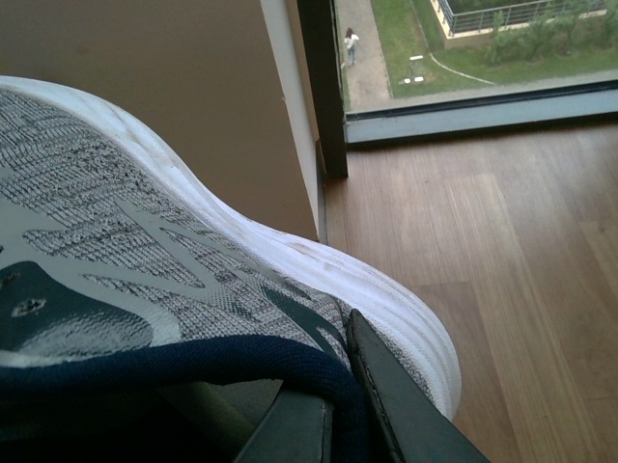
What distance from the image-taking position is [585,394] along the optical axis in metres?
0.576

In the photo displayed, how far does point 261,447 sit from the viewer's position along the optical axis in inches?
2.27

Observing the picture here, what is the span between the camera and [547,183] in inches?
30.28

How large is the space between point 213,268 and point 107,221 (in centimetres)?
3.1

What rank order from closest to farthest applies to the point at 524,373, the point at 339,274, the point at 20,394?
the point at 20,394 → the point at 339,274 → the point at 524,373

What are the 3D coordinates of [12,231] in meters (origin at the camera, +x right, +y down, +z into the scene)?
(-0.065, -0.001, 0.084)

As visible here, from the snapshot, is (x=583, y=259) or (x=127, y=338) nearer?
(x=127, y=338)

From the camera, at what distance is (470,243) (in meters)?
0.718

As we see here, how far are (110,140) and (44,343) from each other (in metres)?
0.096

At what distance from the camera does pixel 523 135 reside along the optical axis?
848mm

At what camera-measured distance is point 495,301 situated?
656 mm

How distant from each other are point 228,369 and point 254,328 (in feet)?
0.035

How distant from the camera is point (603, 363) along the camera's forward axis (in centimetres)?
59.2

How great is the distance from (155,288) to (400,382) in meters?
0.051

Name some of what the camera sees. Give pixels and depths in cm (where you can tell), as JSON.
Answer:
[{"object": "floor-level window", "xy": [463, 57]}, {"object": "navy collar", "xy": [193, 363], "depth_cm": 6.4}]

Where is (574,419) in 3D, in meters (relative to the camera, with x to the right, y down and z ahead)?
(0.392, 0.271, 0.563)

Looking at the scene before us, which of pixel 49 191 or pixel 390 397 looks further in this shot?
pixel 49 191

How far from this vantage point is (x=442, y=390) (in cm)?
11.6
